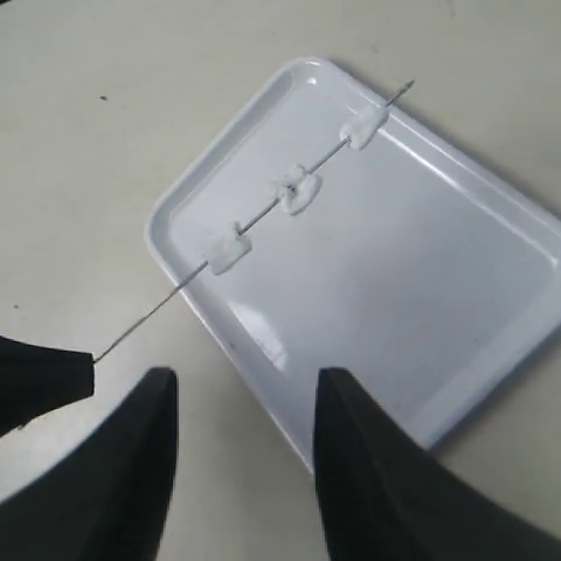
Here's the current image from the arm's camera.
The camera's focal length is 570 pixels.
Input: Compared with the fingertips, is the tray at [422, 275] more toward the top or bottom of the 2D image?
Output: top
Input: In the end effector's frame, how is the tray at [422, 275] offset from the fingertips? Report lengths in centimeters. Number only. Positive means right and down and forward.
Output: 10.5, 5.8, 21.5
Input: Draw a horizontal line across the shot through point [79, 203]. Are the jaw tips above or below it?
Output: below
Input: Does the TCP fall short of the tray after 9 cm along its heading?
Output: yep
